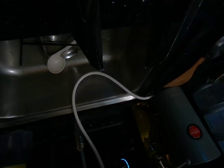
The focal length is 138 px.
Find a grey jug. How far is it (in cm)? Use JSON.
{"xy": [187, 129], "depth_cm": 42.6}
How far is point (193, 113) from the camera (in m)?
0.462
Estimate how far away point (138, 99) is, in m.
0.564
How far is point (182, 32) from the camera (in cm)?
6.6
